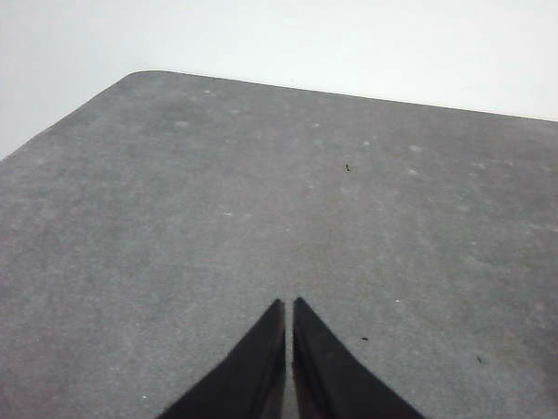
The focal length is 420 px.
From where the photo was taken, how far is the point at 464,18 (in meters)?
0.638

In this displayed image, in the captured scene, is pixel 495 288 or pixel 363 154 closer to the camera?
pixel 495 288

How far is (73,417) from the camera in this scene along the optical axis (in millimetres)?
209

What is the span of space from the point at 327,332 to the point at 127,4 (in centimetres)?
69.8

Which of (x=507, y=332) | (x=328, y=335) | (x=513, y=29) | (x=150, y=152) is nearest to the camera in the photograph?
(x=328, y=335)

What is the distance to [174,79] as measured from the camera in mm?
685

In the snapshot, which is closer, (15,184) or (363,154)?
(15,184)

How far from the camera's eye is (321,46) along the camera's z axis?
0.676m

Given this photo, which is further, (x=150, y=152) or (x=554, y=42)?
(x=554, y=42)

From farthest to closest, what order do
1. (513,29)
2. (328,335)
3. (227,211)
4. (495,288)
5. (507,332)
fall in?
(513,29) → (227,211) → (495,288) → (507,332) → (328,335)

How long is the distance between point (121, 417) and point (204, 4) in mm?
610

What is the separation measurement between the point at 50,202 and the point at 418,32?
0.571 m

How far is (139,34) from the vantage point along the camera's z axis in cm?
67.8

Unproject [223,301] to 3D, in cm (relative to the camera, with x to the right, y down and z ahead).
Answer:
(-3.8, 6.2, 28.3)

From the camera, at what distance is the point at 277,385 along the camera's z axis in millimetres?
103

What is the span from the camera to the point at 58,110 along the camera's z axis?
0.736m

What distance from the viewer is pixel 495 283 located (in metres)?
0.328

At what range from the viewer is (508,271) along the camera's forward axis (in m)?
0.343

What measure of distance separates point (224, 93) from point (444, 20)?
1.167 feet

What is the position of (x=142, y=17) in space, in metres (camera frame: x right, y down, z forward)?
(-0.212, -0.300, 0.665)

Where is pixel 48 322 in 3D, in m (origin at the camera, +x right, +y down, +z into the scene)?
(-0.138, 0.068, 0.257)

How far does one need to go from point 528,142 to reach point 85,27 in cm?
69.7

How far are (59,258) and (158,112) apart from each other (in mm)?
304
